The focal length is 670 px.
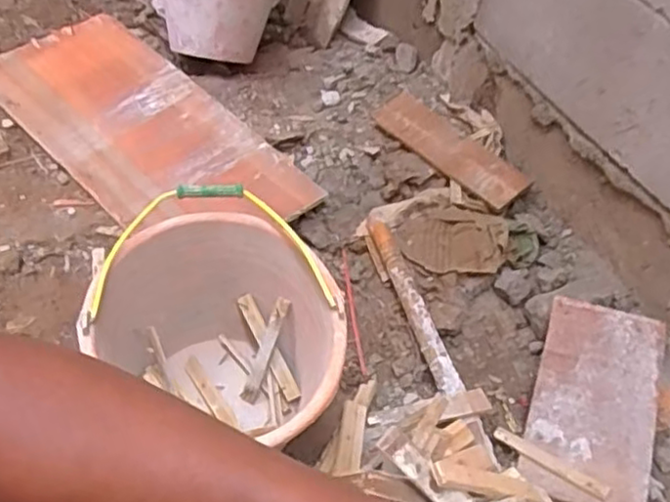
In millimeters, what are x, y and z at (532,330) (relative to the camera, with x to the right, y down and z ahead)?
(322, 138, 1129)

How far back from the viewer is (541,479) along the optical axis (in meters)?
0.912

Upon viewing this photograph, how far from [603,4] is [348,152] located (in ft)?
1.599

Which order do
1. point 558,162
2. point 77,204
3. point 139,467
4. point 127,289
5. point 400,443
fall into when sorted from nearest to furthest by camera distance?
point 139,467
point 400,443
point 127,289
point 77,204
point 558,162

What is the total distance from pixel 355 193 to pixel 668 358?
0.586 meters

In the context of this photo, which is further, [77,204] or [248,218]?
[77,204]

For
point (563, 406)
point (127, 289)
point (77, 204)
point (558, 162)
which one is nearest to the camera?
point (127, 289)

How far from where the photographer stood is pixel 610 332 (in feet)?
3.424

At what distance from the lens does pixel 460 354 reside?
1.073 m

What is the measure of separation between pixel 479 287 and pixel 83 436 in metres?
0.934

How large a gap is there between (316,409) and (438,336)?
15.01 inches

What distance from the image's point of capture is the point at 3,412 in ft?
0.949

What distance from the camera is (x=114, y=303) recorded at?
0.813 m

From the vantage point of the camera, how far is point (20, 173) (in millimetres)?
1178

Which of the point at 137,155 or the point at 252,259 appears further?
the point at 137,155

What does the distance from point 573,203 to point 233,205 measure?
66.3cm

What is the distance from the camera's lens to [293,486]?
299 millimetres

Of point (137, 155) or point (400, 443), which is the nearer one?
point (400, 443)

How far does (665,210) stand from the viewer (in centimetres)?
106.6

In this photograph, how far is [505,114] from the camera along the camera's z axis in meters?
1.363

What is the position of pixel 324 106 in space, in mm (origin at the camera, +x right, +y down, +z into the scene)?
(-28, -289, 1435)

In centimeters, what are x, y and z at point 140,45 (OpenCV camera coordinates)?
(-41.3, -42.2, 143.5)

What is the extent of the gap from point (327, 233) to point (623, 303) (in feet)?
1.641
